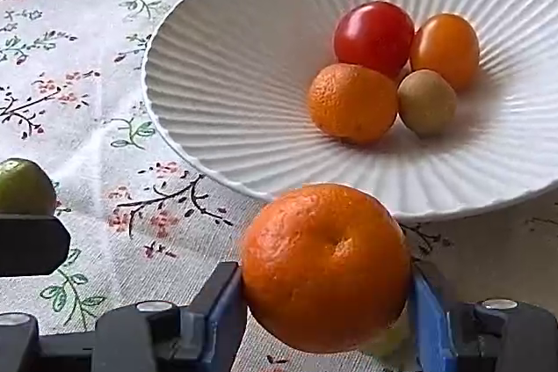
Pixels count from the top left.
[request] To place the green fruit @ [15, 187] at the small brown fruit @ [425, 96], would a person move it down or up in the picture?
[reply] up
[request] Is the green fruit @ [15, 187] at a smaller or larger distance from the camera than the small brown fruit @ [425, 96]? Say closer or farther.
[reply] closer
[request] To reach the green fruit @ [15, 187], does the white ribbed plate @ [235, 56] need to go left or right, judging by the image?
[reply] left
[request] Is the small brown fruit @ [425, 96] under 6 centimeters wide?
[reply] Yes
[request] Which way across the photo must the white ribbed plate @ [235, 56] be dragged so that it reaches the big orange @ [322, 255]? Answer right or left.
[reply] right
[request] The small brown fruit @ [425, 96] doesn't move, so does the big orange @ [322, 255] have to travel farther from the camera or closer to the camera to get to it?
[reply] farther
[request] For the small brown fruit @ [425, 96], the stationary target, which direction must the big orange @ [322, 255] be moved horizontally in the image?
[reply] right
